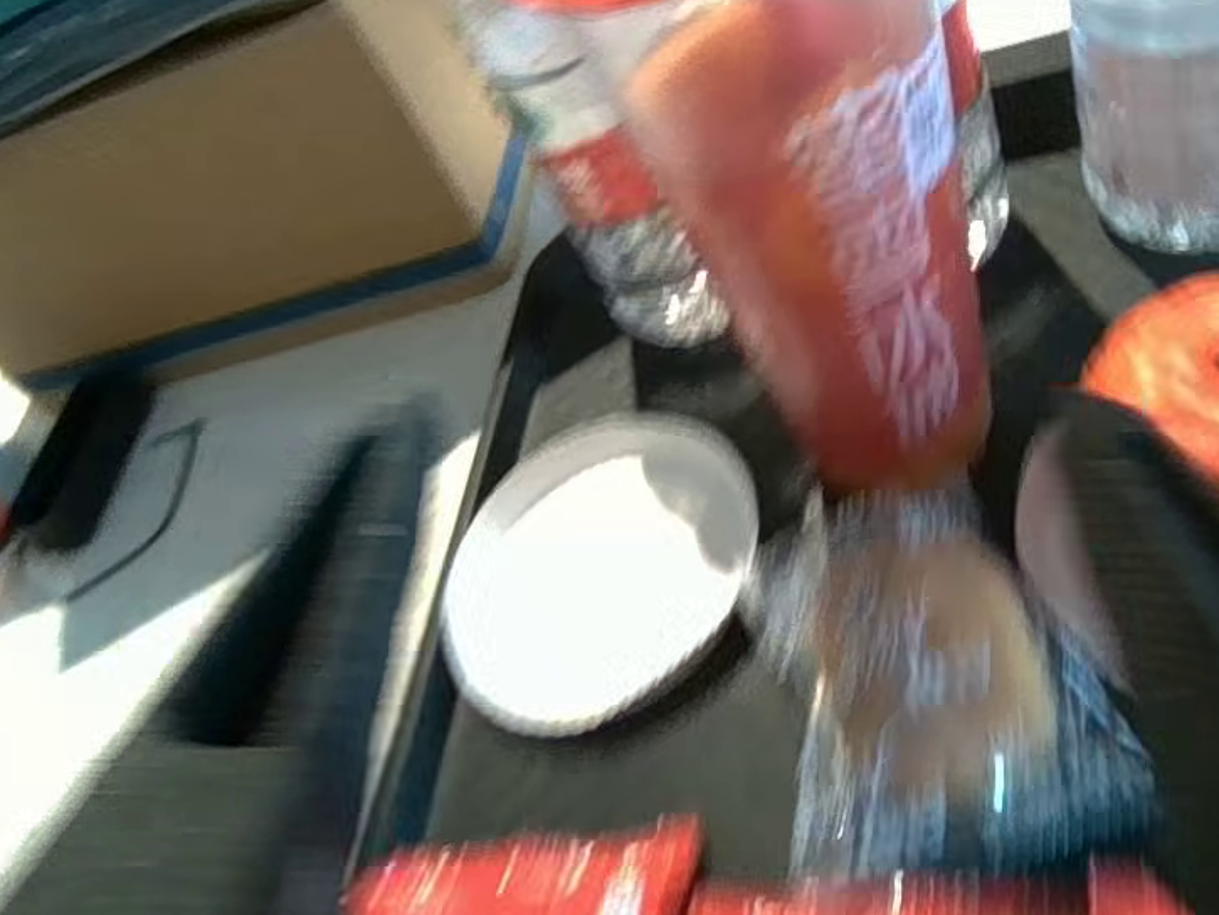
Prompt: camera fixed. does the cardboard box located at (264, 185) move left or right to get centred horizontally?
Response: right

Prompt: What horizontal direction, left or right, takes the cardboard box located at (264, 185) to the white saucer located at (609, 544) in this picture?
Response: right

Prompt: In image coordinates, must the white saucer located at (609, 544) move up or down to reach the cardboard box located at (264, 185)?
Response: up

